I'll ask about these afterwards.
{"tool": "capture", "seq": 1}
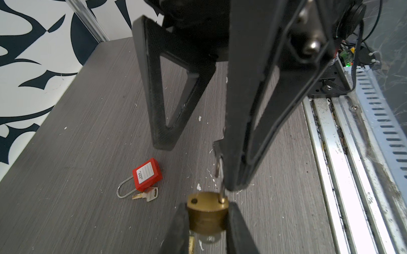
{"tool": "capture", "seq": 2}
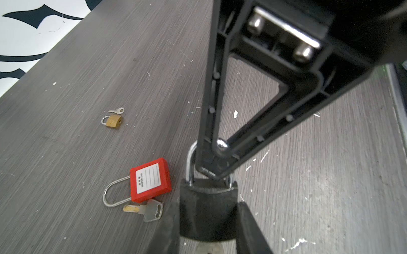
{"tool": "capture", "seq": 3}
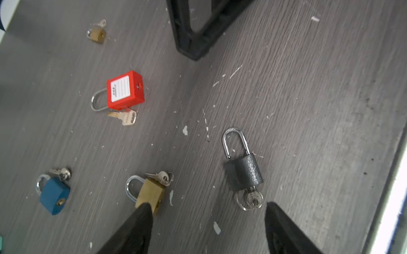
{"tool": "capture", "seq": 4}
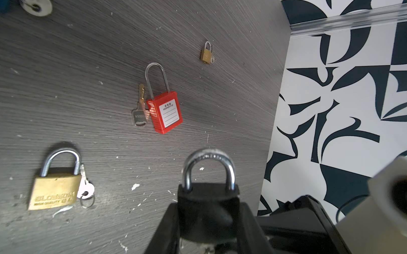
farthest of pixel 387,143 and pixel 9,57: pixel 387,143
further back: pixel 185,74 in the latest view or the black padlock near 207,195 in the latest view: pixel 185,74 in the latest view
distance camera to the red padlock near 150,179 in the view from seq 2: 8.4 in
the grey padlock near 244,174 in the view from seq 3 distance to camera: 6.7 in
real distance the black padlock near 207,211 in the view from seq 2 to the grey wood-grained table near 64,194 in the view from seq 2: 10.1 in
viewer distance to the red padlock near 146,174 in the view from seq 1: 12.5 in
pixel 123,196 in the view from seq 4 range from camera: 8.9 in
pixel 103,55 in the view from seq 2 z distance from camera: 15.3 in
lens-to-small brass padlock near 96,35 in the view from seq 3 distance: 10.7 in
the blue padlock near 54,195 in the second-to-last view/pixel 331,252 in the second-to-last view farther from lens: the blue padlock near 54,195 in the second-to-last view
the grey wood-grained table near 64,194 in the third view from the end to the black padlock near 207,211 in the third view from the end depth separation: 6.1 in
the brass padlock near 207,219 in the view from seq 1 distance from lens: 3.4 in
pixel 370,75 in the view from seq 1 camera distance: 12.5 in
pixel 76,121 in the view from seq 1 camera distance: 19.1 in
